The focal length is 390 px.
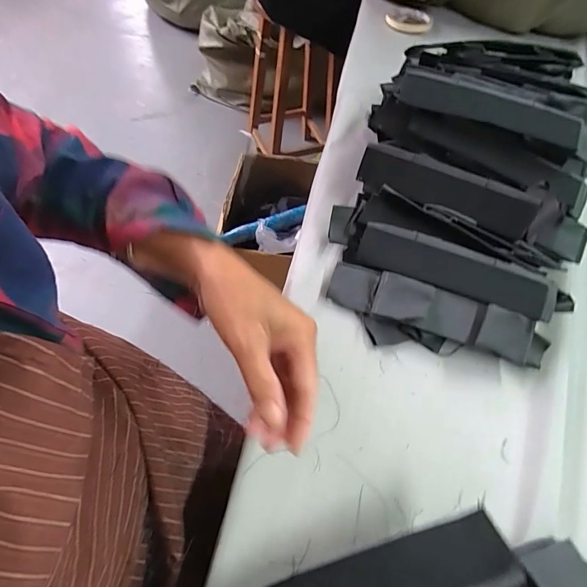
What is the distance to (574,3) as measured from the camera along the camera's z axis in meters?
0.709

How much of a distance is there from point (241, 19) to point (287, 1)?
70.9cm

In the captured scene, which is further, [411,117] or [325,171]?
[325,171]

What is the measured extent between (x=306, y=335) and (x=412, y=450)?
0.551 ft

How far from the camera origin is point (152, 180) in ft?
1.024

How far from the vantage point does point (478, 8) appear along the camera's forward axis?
771 mm

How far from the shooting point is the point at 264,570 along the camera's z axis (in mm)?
291

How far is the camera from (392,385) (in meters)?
0.376

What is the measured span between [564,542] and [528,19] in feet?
2.870

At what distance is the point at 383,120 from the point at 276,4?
2.589 ft

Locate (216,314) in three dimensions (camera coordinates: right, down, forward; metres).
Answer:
(-0.051, 0.014, 0.259)

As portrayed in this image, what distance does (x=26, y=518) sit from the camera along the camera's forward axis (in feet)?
0.633

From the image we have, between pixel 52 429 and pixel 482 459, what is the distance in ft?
1.085

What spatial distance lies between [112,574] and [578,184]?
0.553m

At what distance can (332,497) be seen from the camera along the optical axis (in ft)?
1.059

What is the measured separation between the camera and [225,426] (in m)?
0.440

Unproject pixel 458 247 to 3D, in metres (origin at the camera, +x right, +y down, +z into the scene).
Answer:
(0.167, -0.046, 0.398)

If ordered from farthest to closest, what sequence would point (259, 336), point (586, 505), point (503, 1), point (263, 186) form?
point (263, 186) > point (503, 1) > point (586, 505) > point (259, 336)

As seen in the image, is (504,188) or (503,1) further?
(503,1)

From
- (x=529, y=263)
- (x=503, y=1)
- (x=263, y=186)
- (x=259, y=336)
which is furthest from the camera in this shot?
(x=263, y=186)

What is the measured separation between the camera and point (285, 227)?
1058 mm

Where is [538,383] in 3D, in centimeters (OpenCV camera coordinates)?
(23.6, 8.6, 37.9)

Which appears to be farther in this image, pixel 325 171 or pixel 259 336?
pixel 325 171
